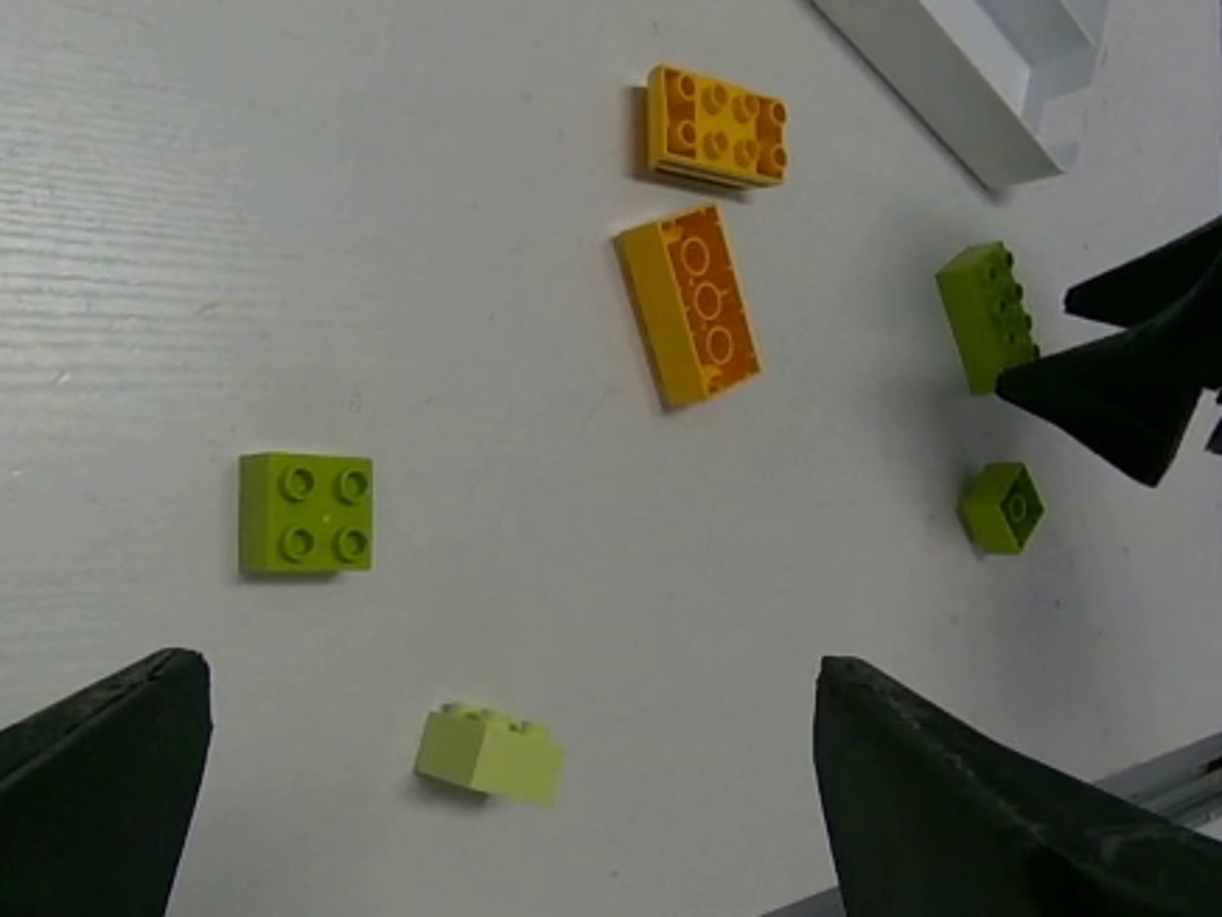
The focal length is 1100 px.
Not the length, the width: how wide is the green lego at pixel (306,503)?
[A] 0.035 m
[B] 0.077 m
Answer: A
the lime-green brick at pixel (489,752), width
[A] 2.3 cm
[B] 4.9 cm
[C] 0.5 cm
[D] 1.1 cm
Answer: A
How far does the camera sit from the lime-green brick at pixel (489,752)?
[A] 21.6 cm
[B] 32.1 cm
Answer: B
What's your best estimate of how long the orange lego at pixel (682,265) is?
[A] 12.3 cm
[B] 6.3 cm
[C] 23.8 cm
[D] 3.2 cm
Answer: B
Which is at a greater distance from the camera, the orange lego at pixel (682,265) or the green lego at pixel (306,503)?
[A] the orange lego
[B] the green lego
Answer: A
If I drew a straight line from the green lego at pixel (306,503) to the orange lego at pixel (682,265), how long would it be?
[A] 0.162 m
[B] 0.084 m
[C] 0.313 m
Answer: A
